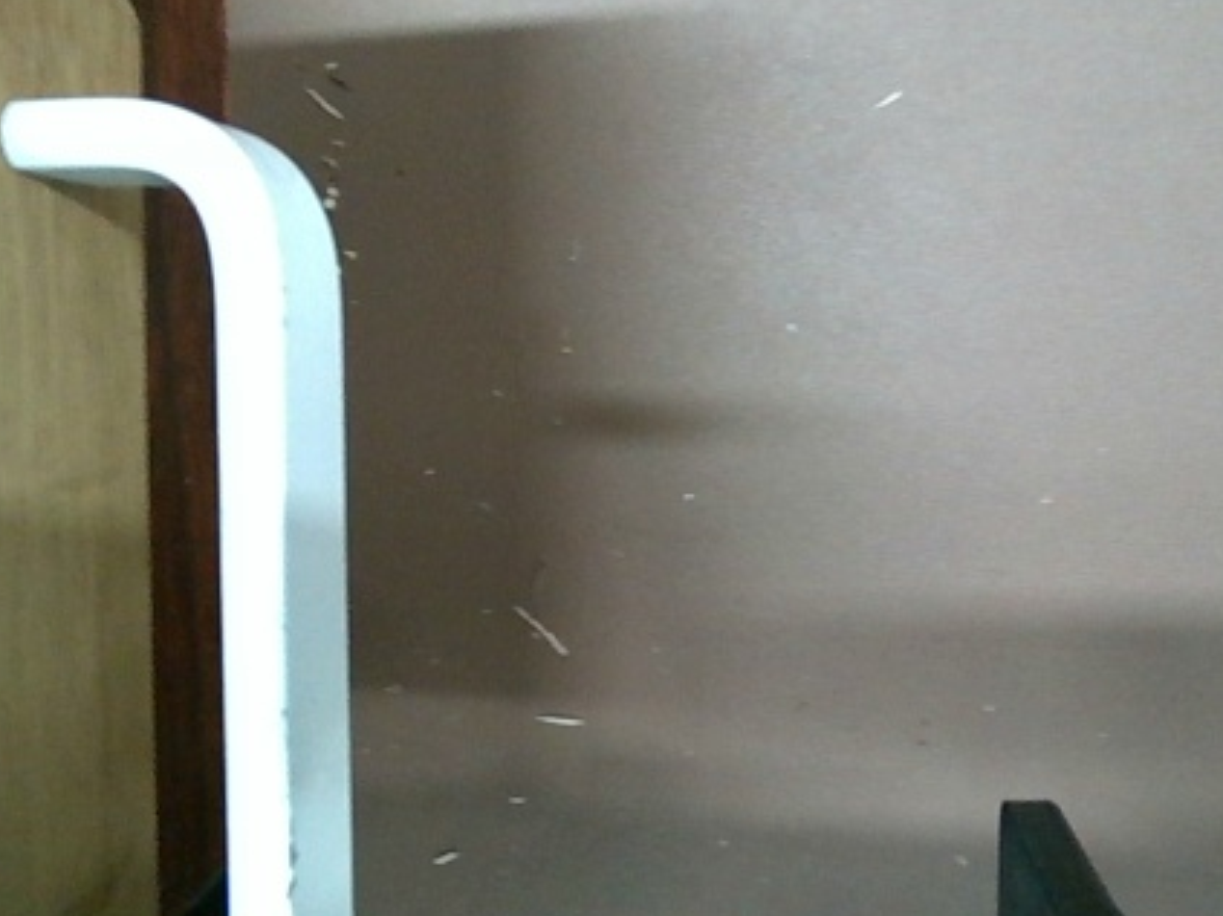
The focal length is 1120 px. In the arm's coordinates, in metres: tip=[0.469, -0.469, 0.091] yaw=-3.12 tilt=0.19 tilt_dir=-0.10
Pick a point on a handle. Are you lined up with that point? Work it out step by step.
Handle: at (281, 576)
Where the gripper would land: (785, 650)
Error right in the picture ≈ -0.026 m
Error up in the picture ≈ 0.051 m
Picture right, in the arm's axes = (cos(yaw), sin(yaw)) = (cos(-3.12), sin(-3.12)) = (-1.000, -0.022)
Picture up, in the arm's axes = (-sin(yaw), cos(yaw)) = (0.022, -1.000)
Move = error right × picture right + error up × picture up = -0.026 × (-1.000, -0.022) + 0.051 × (0.022, -1.000) = (0.027, -0.050) m
Goal = tip + move = (0.469, -0.469) + (0.027, -0.050) = (0.496, -0.519) m
Distance to move = √(0.027² + (-0.050)²) = 0.057 m
Lined up (within 0.02 m)? 0.057 ≥ 0.02, so no
